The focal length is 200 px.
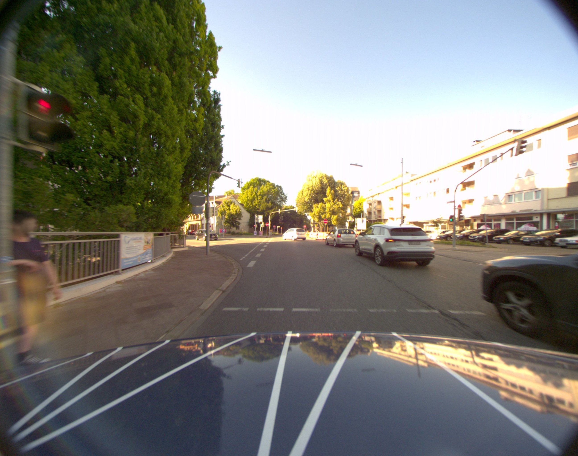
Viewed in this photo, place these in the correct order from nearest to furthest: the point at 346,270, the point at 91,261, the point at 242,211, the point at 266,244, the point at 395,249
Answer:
the point at 91,261
the point at 395,249
the point at 346,270
the point at 266,244
the point at 242,211

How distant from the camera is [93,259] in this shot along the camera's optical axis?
4.80 metres

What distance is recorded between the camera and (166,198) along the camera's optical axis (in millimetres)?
10331

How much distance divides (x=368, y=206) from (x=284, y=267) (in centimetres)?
6446

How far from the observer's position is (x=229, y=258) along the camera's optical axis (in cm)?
1209

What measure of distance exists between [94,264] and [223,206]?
53111 mm

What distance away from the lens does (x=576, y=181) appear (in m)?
19.3

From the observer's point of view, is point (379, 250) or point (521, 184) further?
point (521, 184)

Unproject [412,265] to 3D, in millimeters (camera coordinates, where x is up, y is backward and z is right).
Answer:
(-1169, -6749, 4084)

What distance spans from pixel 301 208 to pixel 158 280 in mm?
52877

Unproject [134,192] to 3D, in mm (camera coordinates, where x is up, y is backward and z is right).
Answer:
(1678, -9024, -6912)

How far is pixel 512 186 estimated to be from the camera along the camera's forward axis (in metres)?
24.8

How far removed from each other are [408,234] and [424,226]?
44.2 meters

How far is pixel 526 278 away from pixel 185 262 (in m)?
10.8

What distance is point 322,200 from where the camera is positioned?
55952mm

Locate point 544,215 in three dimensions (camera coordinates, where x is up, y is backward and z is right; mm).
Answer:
(1479, -20683, 25967)

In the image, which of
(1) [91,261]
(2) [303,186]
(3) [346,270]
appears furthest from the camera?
(2) [303,186]

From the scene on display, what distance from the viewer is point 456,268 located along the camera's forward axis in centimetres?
848

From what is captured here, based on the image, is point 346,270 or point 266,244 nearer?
point 346,270

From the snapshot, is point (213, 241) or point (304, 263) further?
point (213, 241)

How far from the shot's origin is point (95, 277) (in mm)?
4876

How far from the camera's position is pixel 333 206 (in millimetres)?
50513

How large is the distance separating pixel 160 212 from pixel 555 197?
3569 centimetres
